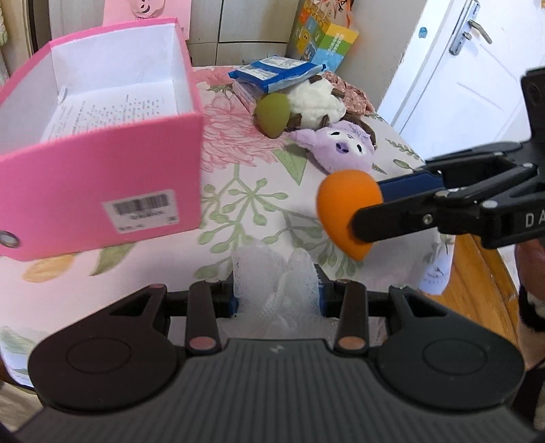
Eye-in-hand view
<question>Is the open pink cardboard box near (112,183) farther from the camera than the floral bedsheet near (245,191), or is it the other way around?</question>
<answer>The floral bedsheet</answer>
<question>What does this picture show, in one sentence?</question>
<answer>A black gripper holds an orange object over a table with a floral covering, with a large pink box on the left and soft toys and packages towards the back.</answer>
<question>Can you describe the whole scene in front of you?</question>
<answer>You are looking over a table with a floral covering, where a large pink box with a white inside stands on the left. Soft toys and colourful packages are grouped towards the back, and a crumpled whitish translucent item is close to your gripper at the front. A white door and part of a wooden floor can be seen on the right.</answer>
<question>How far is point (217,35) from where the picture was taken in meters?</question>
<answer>0.875 m</answer>
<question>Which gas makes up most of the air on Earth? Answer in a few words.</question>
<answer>Nitrogen gas</answer>
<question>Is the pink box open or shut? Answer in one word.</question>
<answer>Open</answer>
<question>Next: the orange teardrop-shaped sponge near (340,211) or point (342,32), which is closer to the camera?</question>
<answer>The orange teardrop-shaped sponge near (340,211)</answer>
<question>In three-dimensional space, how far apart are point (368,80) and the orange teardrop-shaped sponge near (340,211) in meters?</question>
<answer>0.726 m</answer>
